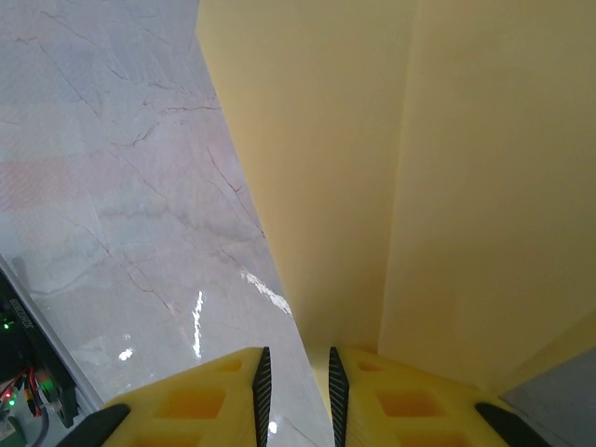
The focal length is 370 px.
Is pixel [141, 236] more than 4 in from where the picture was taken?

Yes

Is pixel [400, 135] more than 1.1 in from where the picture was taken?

Yes

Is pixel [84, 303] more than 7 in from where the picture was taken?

Yes

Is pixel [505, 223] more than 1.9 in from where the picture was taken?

Yes

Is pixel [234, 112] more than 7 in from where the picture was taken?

No

